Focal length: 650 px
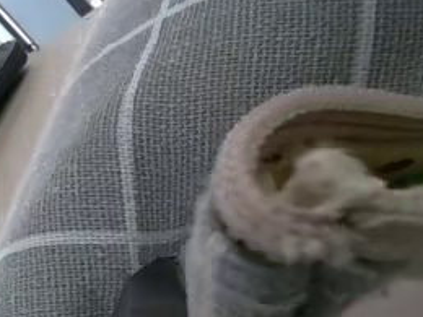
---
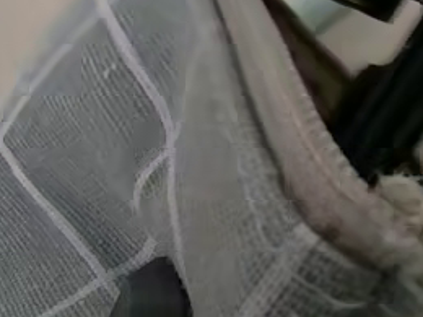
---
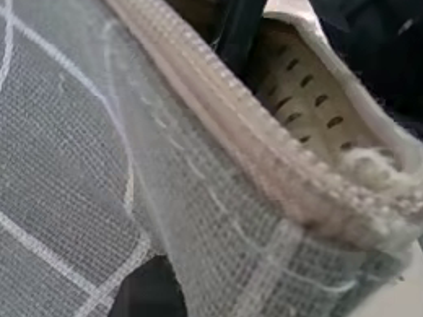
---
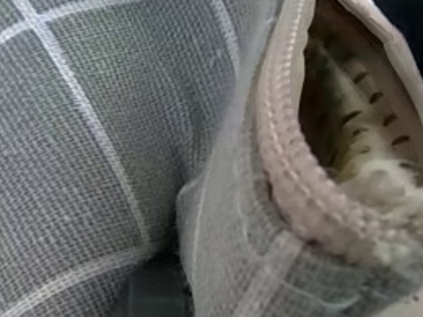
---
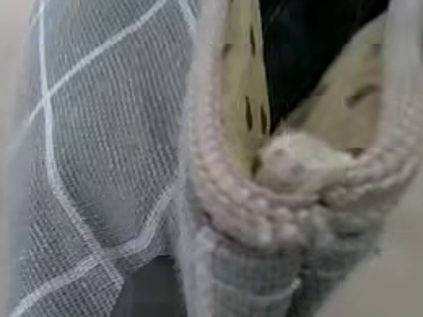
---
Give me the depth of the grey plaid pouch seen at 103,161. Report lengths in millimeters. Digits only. 103
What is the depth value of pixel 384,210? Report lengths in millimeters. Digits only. 60
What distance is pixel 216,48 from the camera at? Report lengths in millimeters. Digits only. 72
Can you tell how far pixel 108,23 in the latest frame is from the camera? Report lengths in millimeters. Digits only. 114
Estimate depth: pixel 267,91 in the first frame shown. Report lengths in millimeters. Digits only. 100
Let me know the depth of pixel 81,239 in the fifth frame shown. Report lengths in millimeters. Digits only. 99
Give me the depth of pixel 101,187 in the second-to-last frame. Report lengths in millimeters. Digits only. 90
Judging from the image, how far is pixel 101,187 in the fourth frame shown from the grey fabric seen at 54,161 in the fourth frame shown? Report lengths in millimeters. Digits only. 8
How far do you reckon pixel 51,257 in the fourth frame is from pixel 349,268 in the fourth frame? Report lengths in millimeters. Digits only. 45
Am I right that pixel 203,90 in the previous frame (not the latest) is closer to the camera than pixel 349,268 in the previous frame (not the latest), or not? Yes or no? no
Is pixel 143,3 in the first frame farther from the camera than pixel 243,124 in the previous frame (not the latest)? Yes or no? yes
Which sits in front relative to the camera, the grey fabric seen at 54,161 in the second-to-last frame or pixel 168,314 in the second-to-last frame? pixel 168,314 in the second-to-last frame
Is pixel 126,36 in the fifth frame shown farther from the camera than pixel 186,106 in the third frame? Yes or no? yes
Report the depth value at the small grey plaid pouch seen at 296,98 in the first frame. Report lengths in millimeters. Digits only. 71
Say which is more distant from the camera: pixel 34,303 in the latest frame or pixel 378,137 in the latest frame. pixel 34,303 in the latest frame
